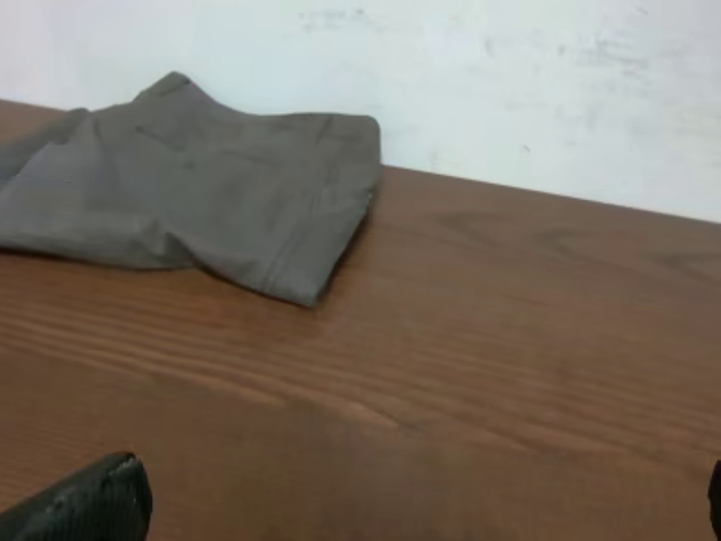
From where the picture was taken, the surface at (235,140) is about 551 mm away.
Along the camera's viewing axis, the surface at (70,420) is 316 mm out.
Between the surface at (624,360) and the grey shorts at (153,187), the object deeper in the scene is the grey shorts at (153,187).
Of the surface at (21,208) and the surface at (540,70), the lower depth value goes to the surface at (21,208).
In the depth comparison of the surface at (131,413) and the surface at (81,263), the closer one is the surface at (131,413).
The estimated distance from the grey shorts at (153,187) to the surface at (70,420) is 215 mm.
